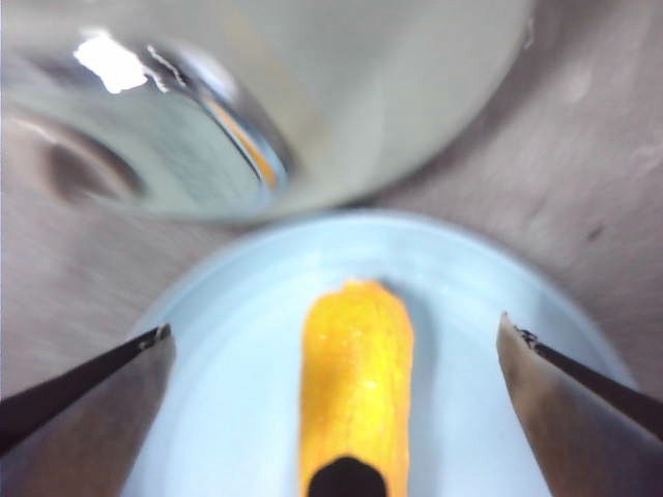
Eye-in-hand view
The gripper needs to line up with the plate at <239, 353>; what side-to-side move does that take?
That's 43 millimeters to the left.
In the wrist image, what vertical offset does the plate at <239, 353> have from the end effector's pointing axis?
The plate at <239, 353> is 43 millimeters down.
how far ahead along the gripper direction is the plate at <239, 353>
Approximately 55 millimeters.
